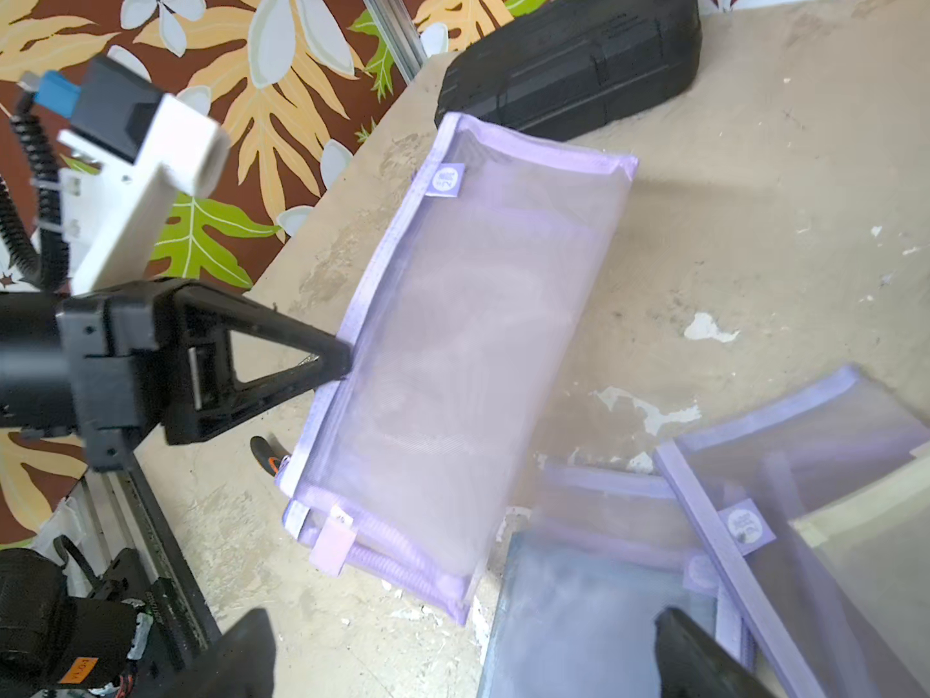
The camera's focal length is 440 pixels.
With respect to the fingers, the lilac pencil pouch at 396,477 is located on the left.
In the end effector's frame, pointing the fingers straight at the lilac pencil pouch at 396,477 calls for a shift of 3.5 centimeters to the left and 5.3 centimeters down.
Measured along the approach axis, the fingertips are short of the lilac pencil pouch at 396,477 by 11.9 centimeters.
